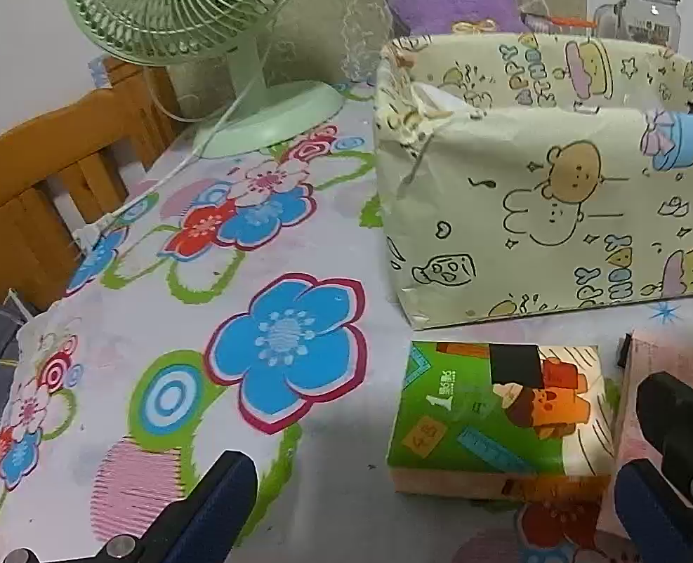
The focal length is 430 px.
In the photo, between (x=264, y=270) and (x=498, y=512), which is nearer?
(x=498, y=512)

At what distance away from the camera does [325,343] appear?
0.201 meters

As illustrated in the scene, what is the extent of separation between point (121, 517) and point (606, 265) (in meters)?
0.237

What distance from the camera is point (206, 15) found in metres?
0.297

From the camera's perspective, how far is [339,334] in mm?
203

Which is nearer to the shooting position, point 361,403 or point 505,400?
point 505,400

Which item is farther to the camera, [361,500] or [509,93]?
[509,93]

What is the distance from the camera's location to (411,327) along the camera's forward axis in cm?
19.6

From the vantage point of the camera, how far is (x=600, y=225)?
0.456 ft

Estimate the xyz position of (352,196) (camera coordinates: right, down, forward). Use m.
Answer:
(0.003, -0.059, 0.298)

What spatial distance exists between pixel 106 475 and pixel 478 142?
213mm

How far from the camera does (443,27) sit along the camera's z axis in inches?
14.89

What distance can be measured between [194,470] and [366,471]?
0.251 ft

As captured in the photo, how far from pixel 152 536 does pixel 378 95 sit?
155 millimetres

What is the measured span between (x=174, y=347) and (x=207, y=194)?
6.82 inches

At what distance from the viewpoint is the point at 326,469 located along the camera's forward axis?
154 mm

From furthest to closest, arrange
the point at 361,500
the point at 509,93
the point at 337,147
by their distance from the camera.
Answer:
the point at 337,147
the point at 509,93
the point at 361,500

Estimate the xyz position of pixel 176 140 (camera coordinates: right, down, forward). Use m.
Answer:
(-0.230, -0.189, 0.522)

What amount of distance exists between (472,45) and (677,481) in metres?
0.254

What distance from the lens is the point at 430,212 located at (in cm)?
14.2

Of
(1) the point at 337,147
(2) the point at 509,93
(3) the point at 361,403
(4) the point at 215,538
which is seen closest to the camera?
(4) the point at 215,538

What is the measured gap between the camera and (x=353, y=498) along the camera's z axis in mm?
143

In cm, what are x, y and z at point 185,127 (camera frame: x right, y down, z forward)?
(-23.7, -22.1, 56.3)
